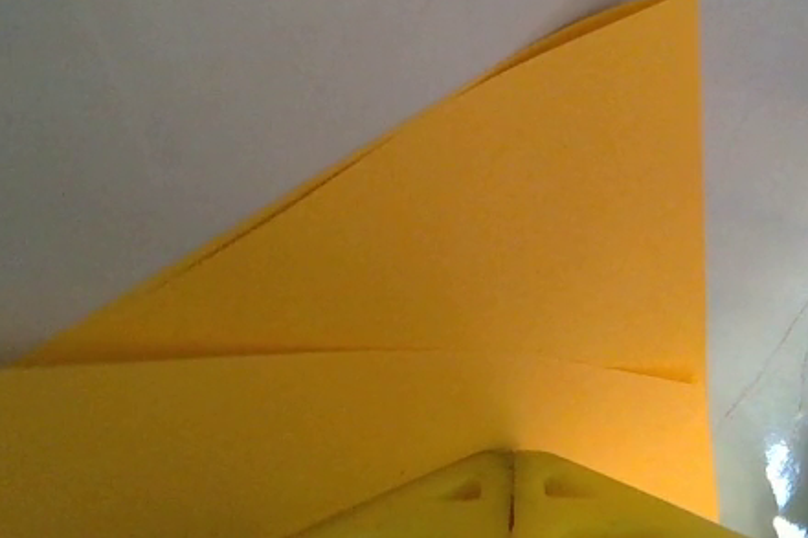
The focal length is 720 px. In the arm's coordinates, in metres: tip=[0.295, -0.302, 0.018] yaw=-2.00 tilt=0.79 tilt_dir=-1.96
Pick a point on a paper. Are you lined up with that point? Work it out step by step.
Paper: at (105, 487)
Going straight down, the gripper lands at: (501, 481)
Gap right in the picture ≈ -0.043 m
Gap up in the picture ≈ 0.029 m
Picture right, in the arm's axes = (cos(yaw), sin(yaw)) = (cos(-2.00), sin(-2.00)) = (-0.416, -0.909)
Picture up, in the arm's axes = (-sin(yaw), cos(yaw)) = (0.909, -0.416)
Move = gap right × picture right + gap up × picture up = -0.043 × (-0.416, -0.909) + 0.029 × (0.909, -0.416) = (0.044, 0.027) m
New position = tip + move = (0.295, -0.302) + (0.044, 0.027) = (0.339, -0.275) m
Distance to move = √(0.044² + 0.027²) = 0.052 m
Lined up (within 0.02 m)? 0.052 ≥ 0.02, so no
